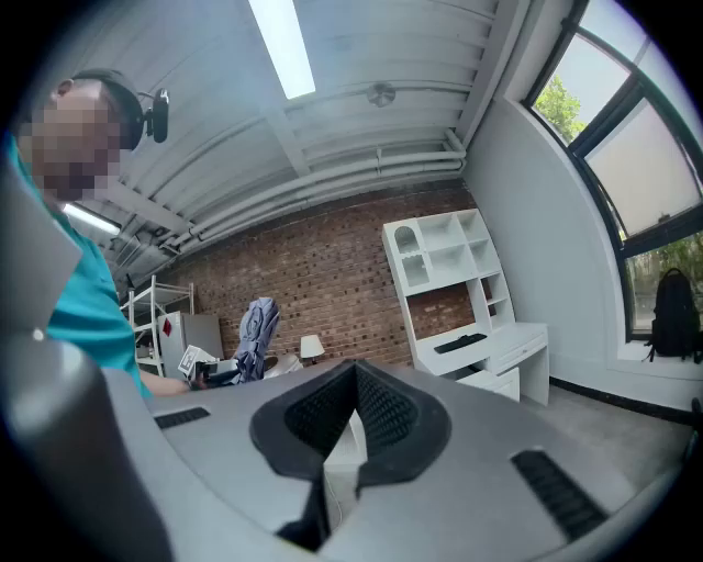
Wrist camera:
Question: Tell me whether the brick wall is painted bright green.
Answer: No, the brick wall is reddish-brown.

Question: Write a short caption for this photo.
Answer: Gripper's view of a brick-walled room

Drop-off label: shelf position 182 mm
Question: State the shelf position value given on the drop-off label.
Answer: The shelf position is 182 mm.

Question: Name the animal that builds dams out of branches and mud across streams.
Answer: The beaver builds dams out of branches and mud.

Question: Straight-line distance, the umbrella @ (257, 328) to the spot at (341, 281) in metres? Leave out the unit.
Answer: 1.38

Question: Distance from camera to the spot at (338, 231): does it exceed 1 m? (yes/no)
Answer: Yes

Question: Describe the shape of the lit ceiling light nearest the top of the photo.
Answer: It is a long, narrow rectangle.

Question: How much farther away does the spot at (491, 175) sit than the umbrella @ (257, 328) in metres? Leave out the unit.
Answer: 0.97

